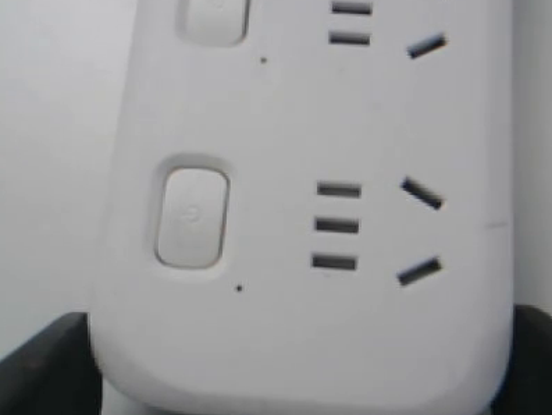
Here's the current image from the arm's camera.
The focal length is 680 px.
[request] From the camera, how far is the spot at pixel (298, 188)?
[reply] 0.107 m
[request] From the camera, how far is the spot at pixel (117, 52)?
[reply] 0.160 m
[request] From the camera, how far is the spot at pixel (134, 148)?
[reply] 0.111 m
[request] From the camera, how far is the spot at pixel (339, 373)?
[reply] 0.100 m
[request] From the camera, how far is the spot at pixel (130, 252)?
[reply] 0.106 m
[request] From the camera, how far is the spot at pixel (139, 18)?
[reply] 0.119 m
